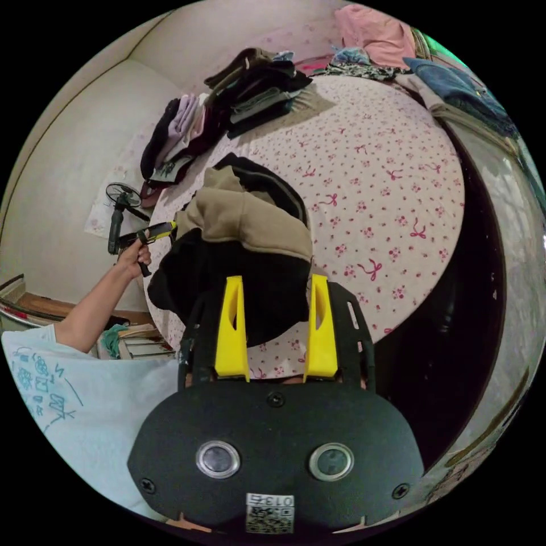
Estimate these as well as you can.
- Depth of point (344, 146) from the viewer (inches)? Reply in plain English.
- Along the camera's viewing axis, point (344, 146) is 9.3 in out.
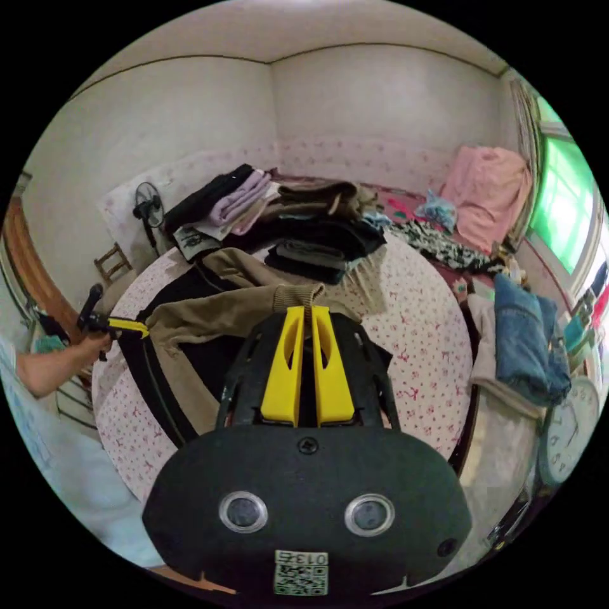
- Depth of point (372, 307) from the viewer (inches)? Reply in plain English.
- Along the camera's viewing axis, point (372, 307) is 17.5 in out.
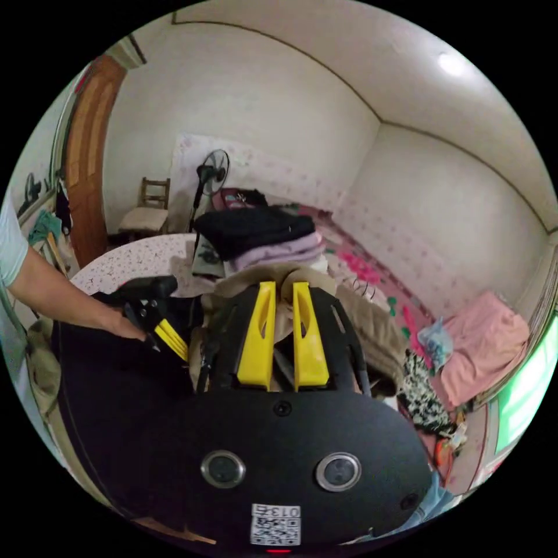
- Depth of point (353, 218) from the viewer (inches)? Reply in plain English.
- Along the camera's viewing axis, point (353, 218) is 95.2 in out.
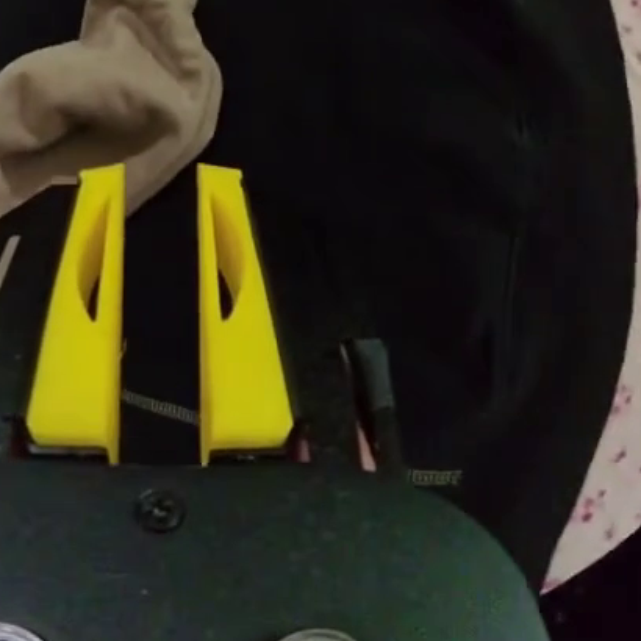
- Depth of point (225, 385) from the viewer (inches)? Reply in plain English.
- Along the camera's viewing axis, point (225, 385) is 2.9 in out.
